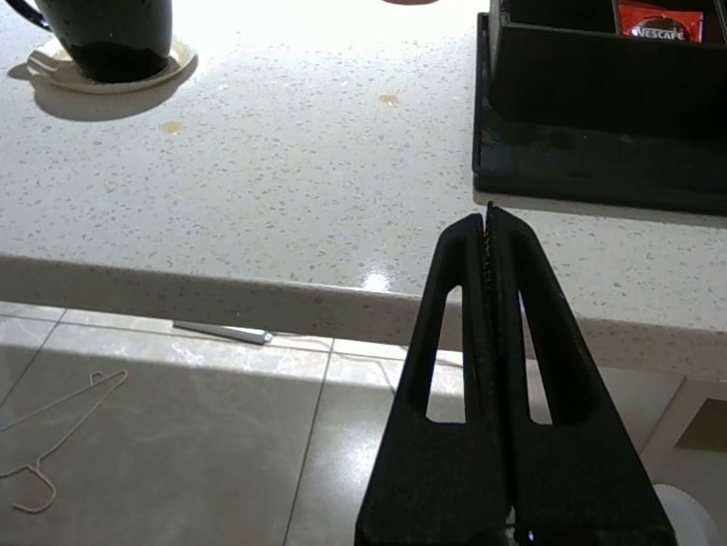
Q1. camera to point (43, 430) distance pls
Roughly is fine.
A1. It's 1.18 m away.

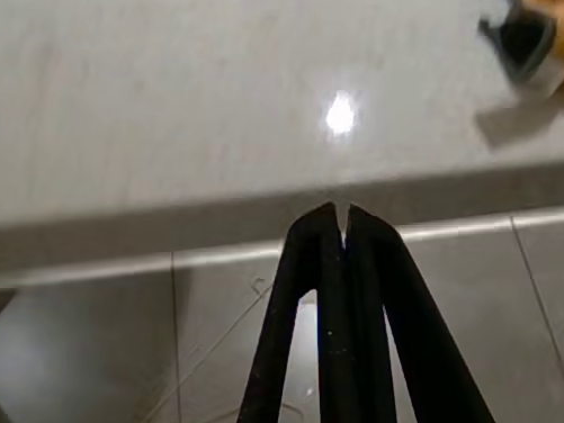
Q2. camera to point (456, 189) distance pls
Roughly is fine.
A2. It's 0.29 m away.

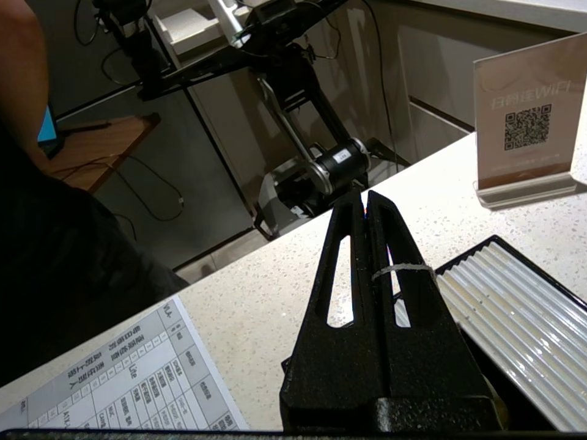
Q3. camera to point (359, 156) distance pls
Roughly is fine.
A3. It's 1.23 m away.

